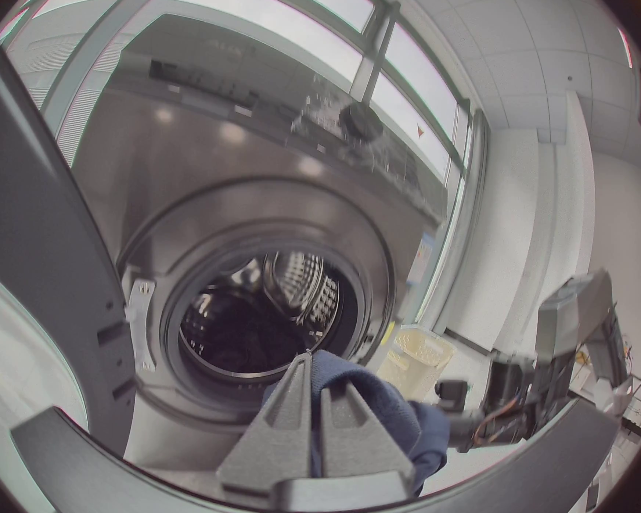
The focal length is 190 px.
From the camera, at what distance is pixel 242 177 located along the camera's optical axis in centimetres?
17.8

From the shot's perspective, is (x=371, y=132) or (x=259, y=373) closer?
(x=371, y=132)

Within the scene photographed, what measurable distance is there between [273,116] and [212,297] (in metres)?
0.474

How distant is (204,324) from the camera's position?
0.475 metres

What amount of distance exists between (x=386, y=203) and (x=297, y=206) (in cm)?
14.4

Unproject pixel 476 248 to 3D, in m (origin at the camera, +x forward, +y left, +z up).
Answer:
(1.850, -1.809, 0.082)

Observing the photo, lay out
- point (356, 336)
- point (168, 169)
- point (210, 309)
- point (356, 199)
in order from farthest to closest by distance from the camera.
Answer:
1. point (210, 309)
2. point (356, 336)
3. point (356, 199)
4. point (168, 169)

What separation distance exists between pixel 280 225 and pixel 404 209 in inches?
8.33

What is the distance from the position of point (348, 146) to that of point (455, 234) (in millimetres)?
2135

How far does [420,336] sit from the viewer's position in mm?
899

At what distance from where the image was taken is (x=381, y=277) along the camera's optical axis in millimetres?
331

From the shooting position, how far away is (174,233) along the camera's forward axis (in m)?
0.162

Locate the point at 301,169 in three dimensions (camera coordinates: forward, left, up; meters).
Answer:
(0.205, 0.021, 0.100)

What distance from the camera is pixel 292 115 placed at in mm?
174

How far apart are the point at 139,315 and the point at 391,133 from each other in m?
0.413

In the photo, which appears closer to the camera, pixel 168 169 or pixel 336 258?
pixel 168 169

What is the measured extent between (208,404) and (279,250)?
0.276m

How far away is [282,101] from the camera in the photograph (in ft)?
0.536

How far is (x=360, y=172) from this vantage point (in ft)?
0.784

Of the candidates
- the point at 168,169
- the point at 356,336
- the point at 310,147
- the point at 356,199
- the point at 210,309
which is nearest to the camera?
the point at 168,169

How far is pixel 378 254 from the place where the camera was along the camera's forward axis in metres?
0.310

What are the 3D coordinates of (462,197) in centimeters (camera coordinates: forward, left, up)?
(174.8, -155.7, 63.2)

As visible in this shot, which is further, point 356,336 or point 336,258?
point 356,336
